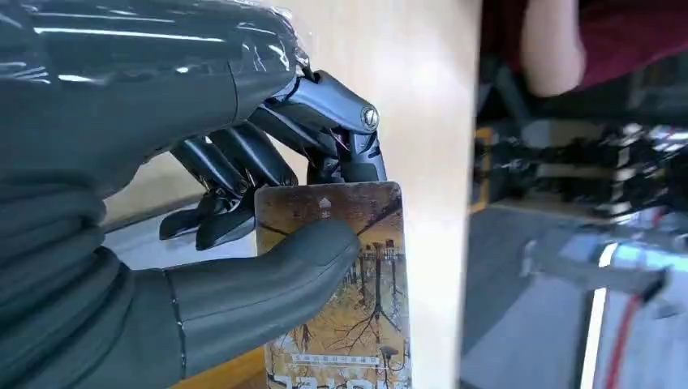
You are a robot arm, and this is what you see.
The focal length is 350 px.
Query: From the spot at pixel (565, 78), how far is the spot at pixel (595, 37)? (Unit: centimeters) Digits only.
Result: 6.4
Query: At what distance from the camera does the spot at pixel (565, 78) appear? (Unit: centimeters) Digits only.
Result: 54.3
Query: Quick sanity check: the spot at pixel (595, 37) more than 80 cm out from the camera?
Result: No.
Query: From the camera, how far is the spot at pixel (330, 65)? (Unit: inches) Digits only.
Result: 12.5
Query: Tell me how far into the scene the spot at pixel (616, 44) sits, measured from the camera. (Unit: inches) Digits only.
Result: 19.8
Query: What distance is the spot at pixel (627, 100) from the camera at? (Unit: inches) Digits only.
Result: 31.7
